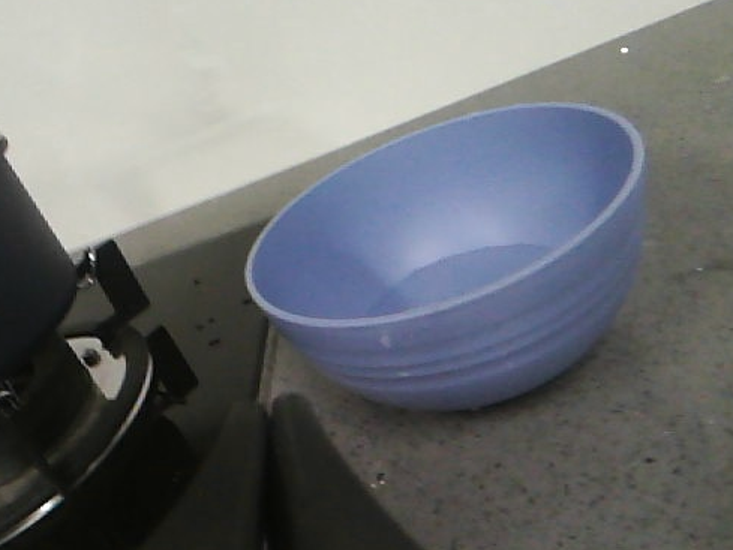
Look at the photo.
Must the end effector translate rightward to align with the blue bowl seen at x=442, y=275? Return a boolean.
True
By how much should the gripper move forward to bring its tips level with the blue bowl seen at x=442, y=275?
8.6 in
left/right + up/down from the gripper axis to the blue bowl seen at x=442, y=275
3.2 in to the right and 2.3 in down
